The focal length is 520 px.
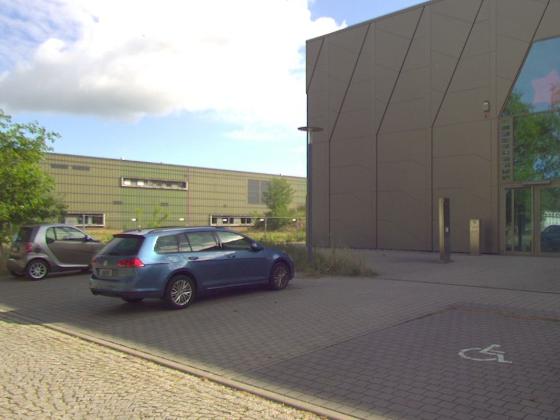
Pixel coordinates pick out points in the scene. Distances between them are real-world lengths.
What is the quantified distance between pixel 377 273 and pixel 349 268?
2.47ft

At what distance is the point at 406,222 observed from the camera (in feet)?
68.8

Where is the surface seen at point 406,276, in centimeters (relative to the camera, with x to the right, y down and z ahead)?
(336, 172, 1337)

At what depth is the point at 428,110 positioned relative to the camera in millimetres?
20295

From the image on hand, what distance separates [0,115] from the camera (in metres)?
18.0

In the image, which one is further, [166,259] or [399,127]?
[399,127]

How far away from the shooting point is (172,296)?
31.1 feet

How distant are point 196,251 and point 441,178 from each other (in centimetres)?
1279

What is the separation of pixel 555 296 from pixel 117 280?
8.01m

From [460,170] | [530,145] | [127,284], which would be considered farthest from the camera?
[530,145]

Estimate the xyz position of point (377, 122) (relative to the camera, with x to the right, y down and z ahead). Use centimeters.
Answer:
(427, -371, 2215)

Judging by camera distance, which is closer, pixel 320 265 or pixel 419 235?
pixel 320 265

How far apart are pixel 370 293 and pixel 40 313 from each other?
6277mm

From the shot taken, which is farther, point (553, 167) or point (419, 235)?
point (553, 167)

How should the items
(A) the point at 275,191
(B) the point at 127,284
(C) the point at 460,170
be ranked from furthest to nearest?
(A) the point at 275,191, (C) the point at 460,170, (B) the point at 127,284

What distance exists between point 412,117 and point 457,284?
10.9 m

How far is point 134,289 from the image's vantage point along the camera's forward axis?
30.2 ft

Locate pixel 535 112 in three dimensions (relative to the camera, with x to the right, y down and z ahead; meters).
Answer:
(8.92, -3.30, 17.25)

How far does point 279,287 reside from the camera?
11499mm

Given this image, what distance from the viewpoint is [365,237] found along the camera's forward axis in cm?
2253

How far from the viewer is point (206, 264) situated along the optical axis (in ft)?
33.1

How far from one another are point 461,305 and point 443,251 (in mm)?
7396

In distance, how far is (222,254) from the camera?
1040 cm
